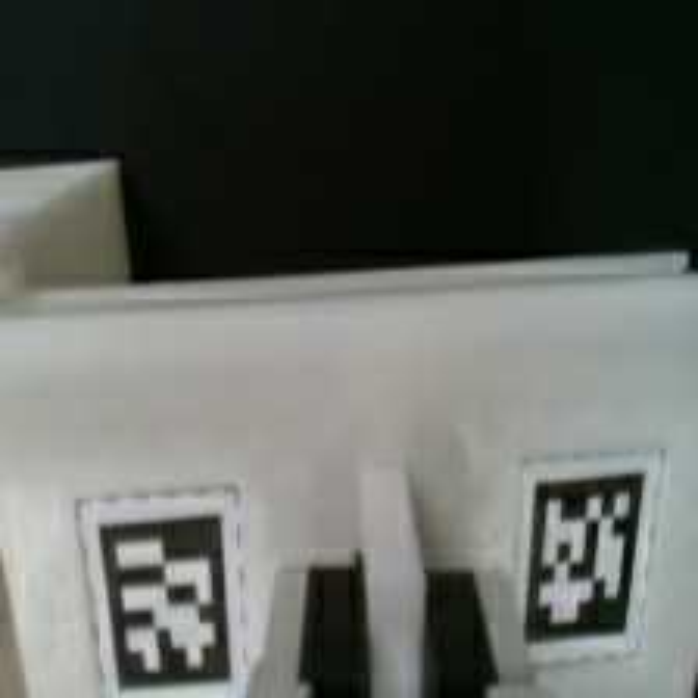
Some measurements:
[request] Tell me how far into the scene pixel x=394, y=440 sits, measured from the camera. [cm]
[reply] About 10.7 cm.
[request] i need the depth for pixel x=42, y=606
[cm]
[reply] About 11.1 cm.
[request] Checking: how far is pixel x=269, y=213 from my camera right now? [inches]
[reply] About 5.2 in.
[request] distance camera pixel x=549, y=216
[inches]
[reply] About 5.3 in.
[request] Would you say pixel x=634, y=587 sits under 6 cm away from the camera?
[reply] Nope.
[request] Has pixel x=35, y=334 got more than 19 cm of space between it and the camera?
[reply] Nope.
